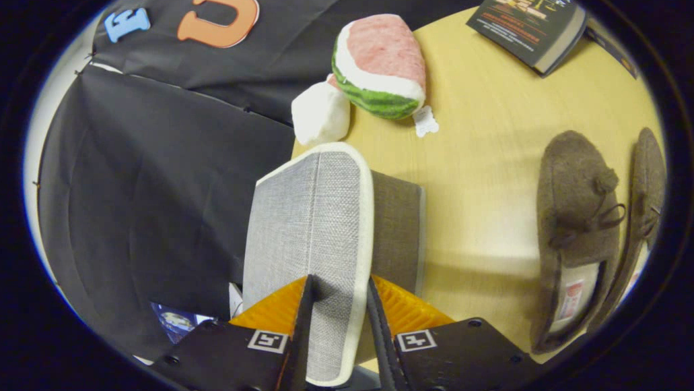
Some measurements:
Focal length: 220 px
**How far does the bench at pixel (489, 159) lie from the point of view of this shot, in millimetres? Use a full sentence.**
The z-distance from the camera to the bench at pixel (489, 159) is 220 mm.

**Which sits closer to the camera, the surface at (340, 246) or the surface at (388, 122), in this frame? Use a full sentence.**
Between the surface at (340, 246) and the surface at (388, 122), the one that comes first in depth is the surface at (340, 246).

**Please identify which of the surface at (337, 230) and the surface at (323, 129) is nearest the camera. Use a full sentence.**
From the camera's viewpoint, the closer of the surface at (337, 230) and the surface at (323, 129) is the surface at (337, 230).

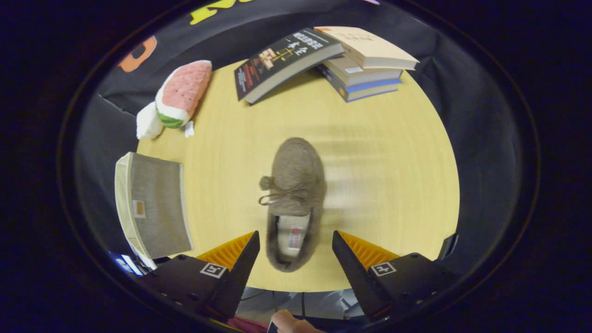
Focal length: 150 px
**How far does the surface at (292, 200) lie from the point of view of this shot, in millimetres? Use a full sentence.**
The z-distance from the camera to the surface at (292, 200) is 186 mm.

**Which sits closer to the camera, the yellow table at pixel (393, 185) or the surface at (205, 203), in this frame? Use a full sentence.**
Between the yellow table at pixel (393, 185) and the surface at (205, 203), the one that comes first in depth is the yellow table at pixel (393, 185).

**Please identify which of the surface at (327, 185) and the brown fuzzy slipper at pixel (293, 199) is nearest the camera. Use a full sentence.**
From the camera's viewpoint, the closer of the surface at (327, 185) and the brown fuzzy slipper at pixel (293, 199) is the brown fuzzy slipper at pixel (293, 199).

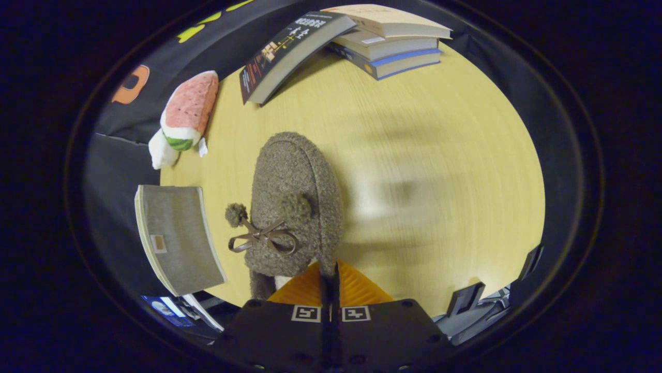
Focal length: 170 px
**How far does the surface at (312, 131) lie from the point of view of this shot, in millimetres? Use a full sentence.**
The z-distance from the camera to the surface at (312, 131) is 235 mm.

